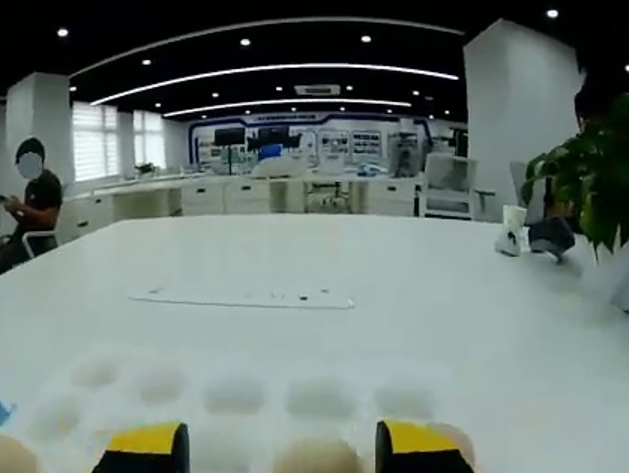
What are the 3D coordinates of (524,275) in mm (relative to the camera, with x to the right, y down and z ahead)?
(367, 54, 461)

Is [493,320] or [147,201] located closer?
[493,320]

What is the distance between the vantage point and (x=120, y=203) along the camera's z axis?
110.67 inches

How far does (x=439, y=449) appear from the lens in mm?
76

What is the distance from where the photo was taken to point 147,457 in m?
0.064

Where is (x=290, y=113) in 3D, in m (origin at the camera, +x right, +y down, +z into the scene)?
(-0.414, -2.388, 5.792)

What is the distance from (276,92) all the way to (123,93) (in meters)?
2.880

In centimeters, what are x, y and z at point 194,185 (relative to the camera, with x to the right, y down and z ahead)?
(-103.2, -46.7, 260.8)

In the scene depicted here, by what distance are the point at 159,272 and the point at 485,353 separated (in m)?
0.465

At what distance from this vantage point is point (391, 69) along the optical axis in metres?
4.671

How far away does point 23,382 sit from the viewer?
0.568ft

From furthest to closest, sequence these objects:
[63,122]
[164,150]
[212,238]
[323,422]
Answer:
[164,150] > [63,122] > [212,238] > [323,422]

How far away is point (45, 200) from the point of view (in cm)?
153.7

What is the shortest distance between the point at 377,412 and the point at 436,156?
2.993m

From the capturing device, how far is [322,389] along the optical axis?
177 mm

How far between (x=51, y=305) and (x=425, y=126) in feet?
21.608

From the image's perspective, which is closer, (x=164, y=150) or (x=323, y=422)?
(x=323, y=422)

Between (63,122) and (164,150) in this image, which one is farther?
(164,150)

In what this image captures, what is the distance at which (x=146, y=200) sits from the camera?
10.781ft

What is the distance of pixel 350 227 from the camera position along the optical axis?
2.513 ft

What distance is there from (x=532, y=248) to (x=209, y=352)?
2.233 feet

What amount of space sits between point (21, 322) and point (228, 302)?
0.300 m

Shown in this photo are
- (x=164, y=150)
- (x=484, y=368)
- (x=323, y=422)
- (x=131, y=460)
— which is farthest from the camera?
(x=164, y=150)
